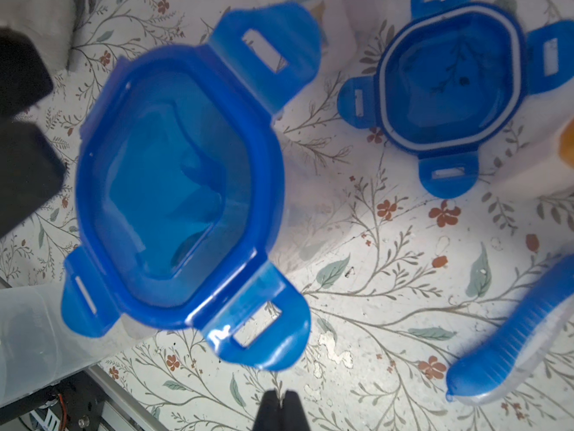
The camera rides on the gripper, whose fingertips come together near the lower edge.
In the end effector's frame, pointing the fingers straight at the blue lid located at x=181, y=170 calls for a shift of 0.032 m left and 0.066 m up.
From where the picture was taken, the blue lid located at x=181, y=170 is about 0.092 m away.
